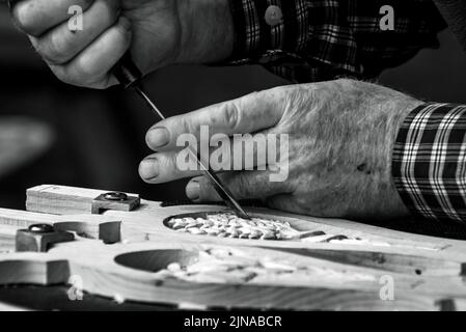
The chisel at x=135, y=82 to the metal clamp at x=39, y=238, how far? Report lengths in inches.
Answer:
8.9 in
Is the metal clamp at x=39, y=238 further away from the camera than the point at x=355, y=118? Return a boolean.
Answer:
false
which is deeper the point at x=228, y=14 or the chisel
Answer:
the point at x=228, y=14
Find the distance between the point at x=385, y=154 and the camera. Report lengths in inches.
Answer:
38.5 in
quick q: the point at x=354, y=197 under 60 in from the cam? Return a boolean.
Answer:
true
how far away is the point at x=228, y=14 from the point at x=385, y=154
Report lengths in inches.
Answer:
11.0 in
